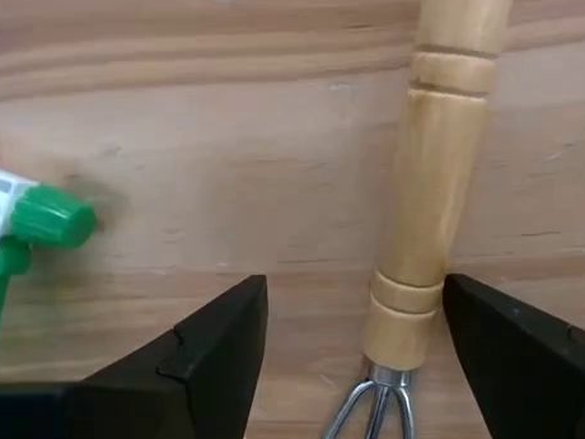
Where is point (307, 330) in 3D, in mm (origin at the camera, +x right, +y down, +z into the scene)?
(5, 34, 125)

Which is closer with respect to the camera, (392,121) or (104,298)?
(392,121)

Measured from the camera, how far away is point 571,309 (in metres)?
0.104

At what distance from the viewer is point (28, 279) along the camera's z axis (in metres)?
0.143

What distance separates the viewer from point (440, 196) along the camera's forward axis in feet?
0.296

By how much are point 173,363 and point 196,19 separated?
0.082 meters

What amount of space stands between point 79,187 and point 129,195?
16mm

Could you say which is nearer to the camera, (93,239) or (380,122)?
(380,122)

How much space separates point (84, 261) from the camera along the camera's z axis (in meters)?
0.135

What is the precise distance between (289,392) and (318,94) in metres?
0.093

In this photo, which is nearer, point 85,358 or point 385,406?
point 385,406

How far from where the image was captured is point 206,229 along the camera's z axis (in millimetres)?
122

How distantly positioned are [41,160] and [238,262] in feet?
0.216

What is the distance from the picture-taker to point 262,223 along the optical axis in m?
0.117

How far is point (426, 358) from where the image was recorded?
0.381 ft

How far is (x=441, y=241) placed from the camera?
0.094m

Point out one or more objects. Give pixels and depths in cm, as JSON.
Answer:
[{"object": "hand fork", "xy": [435, 181], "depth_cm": 8.9}]

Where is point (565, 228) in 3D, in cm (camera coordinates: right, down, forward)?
(6.9, 0.2, 9.9)
